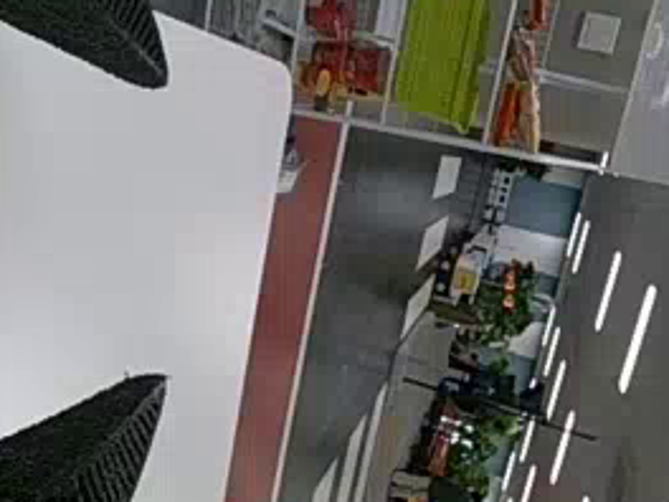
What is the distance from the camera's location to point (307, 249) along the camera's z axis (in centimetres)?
311.2

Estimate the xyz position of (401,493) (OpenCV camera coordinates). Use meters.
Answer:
(1.047, 3.706, 8.448)

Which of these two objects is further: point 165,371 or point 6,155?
point 165,371

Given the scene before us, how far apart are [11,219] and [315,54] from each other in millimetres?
1375

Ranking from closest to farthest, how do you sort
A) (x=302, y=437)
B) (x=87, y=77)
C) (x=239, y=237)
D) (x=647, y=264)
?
(x=87, y=77) < (x=239, y=237) < (x=302, y=437) < (x=647, y=264)

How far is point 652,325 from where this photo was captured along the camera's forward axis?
559.0 centimetres

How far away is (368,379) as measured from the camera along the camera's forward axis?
546.8 centimetres

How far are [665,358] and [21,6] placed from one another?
588.6cm

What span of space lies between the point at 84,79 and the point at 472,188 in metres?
9.778

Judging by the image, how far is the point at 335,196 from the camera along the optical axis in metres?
3.296

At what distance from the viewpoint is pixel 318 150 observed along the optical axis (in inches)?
112.39

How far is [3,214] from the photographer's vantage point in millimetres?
284

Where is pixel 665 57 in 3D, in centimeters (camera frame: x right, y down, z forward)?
(89.6, -52.6, 138.0)

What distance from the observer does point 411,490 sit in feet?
27.903

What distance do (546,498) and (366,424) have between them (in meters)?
4.152

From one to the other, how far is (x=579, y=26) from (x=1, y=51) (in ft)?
6.567

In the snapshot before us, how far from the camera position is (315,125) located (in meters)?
2.742

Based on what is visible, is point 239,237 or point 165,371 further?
point 239,237

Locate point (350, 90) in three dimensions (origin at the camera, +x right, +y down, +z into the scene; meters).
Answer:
(0.049, -0.453, 1.531)

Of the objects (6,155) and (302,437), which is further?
(302,437)

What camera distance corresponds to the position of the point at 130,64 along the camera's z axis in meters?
0.190

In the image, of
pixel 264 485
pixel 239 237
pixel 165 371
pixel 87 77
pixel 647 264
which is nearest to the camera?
pixel 87 77

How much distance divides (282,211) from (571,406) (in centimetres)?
774.0
